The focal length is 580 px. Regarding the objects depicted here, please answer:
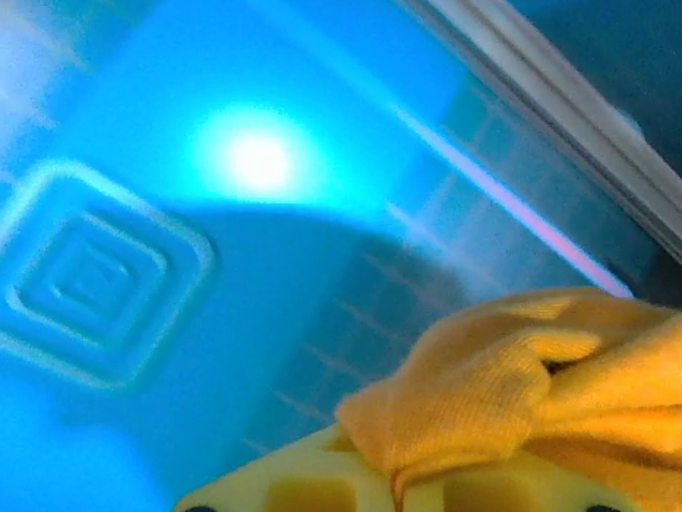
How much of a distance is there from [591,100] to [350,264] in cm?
21.5

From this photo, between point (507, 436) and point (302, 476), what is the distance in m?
0.027

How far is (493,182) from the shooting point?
42.5 centimetres

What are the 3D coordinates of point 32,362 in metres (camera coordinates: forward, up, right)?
(0.346, -0.061, -0.176)

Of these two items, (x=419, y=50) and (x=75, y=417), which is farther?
(x=419, y=50)

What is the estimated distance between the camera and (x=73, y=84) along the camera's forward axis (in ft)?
1.098

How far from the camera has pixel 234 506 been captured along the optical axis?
66 mm

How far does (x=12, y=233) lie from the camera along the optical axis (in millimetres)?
334

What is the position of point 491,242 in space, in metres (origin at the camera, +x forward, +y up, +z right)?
(0.433, 0.011, 0.115)

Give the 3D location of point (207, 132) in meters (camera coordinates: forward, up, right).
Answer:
(0.358, 0.076, -0.082)

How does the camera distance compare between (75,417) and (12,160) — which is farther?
(75,417)

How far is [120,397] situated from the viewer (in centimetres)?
36.5

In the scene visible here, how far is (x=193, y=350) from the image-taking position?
37.5cm

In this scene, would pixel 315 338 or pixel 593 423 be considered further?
pixel 315 338

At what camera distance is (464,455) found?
7.4cm

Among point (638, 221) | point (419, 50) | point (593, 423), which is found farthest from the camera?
point (638, 221)

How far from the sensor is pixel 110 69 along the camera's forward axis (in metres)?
0.339

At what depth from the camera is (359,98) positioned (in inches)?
15.07

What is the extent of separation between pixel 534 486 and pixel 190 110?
329 millimetres

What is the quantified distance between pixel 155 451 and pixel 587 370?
1.130 ft

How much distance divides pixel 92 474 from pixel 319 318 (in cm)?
16.7

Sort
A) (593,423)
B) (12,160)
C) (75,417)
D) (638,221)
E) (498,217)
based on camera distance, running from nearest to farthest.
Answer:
(593,423) → (12,160) → (75,417) → (498,217) → (638,221)

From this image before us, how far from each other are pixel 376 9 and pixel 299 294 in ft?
0.651
